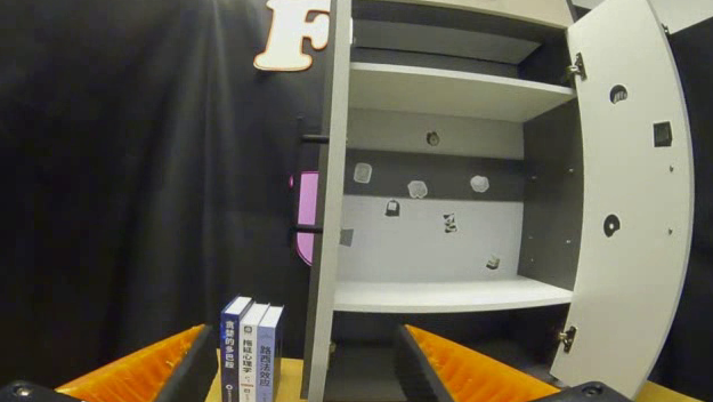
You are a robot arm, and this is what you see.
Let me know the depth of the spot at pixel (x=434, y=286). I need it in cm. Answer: 77 cm
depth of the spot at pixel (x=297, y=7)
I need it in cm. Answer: 98 cm
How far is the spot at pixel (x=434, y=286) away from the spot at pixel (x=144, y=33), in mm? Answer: 861 mm
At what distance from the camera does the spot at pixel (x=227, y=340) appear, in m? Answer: 0.64 m
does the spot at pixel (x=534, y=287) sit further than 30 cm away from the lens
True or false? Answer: true
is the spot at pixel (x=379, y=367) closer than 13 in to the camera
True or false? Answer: false
